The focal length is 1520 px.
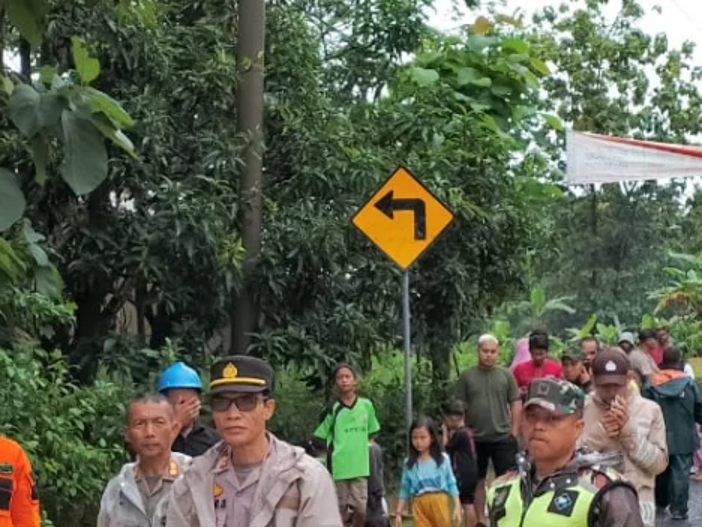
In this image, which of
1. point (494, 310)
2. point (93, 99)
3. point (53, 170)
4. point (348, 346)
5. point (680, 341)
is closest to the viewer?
point (93, 99)

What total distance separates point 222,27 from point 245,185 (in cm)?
244

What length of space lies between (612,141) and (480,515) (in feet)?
36.7

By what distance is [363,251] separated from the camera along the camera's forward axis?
49.9ft

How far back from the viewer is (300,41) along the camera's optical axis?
49.8 ft

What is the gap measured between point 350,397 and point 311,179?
3.90 metres

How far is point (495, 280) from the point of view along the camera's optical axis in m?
17.3

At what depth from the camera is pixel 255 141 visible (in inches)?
517

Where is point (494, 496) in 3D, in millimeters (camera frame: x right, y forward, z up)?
(489, 5167, -793)

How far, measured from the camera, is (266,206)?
14562mm

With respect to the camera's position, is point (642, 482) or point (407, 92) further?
point (407, 92)

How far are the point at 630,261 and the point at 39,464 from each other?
3307 cm

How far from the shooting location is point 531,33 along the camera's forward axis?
34415 millimetres

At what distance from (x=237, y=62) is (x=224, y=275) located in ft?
6.17

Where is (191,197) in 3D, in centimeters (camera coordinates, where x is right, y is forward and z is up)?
(-142, 1364, 58)

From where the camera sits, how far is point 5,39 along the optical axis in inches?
503

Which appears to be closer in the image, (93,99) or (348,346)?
(93,99)

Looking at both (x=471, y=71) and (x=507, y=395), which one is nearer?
(x=507, y=395)

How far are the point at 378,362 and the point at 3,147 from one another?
9060 mm

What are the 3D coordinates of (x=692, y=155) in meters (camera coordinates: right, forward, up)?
(5.26, 23.62, 1.66)

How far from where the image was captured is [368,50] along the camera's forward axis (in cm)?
1803

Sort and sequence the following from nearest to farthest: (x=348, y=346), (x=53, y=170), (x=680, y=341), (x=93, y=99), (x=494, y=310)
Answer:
(x=93, y=99), (x=53, y=170), (x=348, y=346), (x=494, y=310), (x=680, y=341)

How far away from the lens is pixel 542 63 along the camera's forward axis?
1796cm
